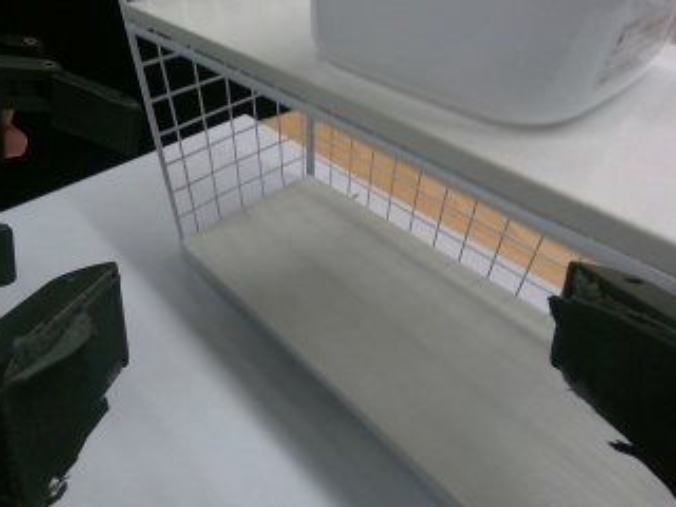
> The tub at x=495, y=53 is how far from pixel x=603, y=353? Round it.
~4 in
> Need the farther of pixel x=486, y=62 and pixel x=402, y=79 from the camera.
Pixel x=402, y=79
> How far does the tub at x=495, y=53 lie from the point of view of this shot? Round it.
~6 in
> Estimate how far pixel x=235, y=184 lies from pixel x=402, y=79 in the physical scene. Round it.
~13 in
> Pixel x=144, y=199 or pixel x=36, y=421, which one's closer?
Pixel x=36, y=421
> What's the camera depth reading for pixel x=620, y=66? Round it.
~6 in
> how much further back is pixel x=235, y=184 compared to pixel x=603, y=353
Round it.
~16 in
